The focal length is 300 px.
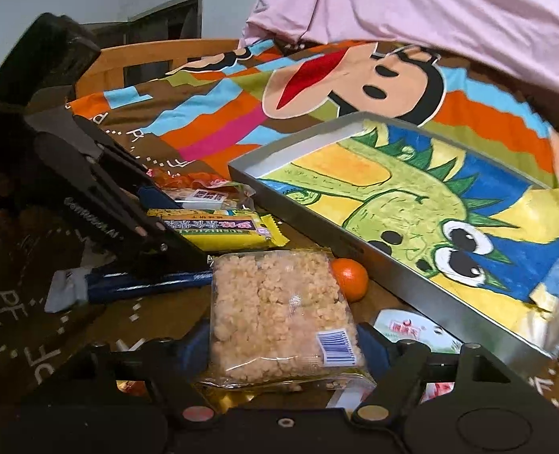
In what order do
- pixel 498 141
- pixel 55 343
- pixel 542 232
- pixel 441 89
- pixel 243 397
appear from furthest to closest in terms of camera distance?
1. pixel 441 89
2. pixel 498 141
3. pixel 542 232
4. pixel 55 343
5. pixel 243 397

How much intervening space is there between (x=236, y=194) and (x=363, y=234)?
0.12m

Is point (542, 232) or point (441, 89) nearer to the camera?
point (542, 232)

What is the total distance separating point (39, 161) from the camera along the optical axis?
0.348ft

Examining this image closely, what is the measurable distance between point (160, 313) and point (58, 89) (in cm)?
17.4

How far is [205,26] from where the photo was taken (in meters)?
1.27

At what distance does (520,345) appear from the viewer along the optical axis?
12.3 cm

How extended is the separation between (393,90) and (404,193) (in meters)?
0.27

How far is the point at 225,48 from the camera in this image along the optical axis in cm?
77.1

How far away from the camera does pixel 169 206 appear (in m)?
0.24

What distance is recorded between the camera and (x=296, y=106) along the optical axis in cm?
47.6

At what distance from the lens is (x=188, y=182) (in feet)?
0.95

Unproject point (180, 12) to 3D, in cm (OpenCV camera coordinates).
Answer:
(-59.2, -130.5, 138.1)

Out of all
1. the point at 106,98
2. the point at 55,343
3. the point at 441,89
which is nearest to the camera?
the point at 55,343

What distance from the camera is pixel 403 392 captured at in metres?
0.06

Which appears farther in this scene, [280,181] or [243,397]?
[280,181]

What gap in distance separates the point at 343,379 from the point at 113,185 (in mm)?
156

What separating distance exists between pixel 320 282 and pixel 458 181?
0.27 metres

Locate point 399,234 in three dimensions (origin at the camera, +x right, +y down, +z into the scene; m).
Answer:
(0.109, 0.006, 0.258)

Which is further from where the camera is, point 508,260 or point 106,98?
point 106,98

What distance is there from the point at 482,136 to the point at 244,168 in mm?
350

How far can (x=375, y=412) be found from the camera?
0.05 m

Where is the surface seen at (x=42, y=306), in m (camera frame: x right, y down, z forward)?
(-0.179, 0.054, 0.166)
